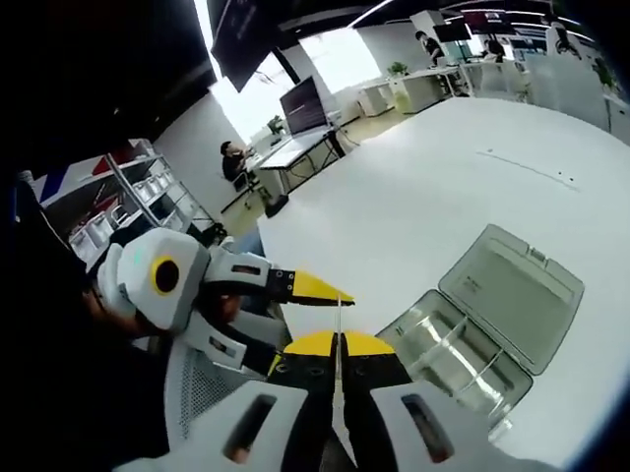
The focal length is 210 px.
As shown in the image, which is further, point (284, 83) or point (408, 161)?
point (284, 83)

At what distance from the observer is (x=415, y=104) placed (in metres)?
3.38

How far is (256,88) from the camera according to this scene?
3386mm

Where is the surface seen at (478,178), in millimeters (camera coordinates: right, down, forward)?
(311, -129, 342)

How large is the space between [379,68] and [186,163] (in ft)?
17.13

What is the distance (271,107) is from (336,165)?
162.40 inches

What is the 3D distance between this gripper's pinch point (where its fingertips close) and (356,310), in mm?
171

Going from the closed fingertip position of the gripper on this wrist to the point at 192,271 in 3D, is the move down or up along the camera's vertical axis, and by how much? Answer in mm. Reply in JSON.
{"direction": "up", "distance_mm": 31}

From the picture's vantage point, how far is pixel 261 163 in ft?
6.71

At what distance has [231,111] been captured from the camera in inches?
137.37

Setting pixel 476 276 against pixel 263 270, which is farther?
pixel 476 276

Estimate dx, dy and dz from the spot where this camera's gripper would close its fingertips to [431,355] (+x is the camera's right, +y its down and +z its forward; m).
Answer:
(0.099, 0.071, 0.055)

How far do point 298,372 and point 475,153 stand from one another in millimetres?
573

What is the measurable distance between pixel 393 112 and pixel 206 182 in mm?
4543

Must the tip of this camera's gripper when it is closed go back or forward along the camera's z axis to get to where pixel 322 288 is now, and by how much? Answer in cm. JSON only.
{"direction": "forward", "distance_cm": 2.3}

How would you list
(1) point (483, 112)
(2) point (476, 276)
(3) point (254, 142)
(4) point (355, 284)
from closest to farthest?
(2) point (476, 276) → (4) point (355, 284) → (1) point (483, 112) → (3) point (254, 142)

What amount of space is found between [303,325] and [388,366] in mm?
271

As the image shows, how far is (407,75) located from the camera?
3.24 meters

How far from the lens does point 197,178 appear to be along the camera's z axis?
3911 mm

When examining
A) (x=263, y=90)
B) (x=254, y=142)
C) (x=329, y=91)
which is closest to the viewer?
(x=254, y=142)

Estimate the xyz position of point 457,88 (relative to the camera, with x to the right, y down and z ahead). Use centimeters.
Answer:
(265.9, -317.2, 287.8)

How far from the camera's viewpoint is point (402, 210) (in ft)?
1.29

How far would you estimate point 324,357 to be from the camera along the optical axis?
0.252ft

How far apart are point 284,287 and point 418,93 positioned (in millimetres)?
4774

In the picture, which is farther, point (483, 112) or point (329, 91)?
point (329, 91)

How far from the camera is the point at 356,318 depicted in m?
0.28

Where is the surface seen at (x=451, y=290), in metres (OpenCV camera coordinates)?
(0.136, 0.057, 0.202)
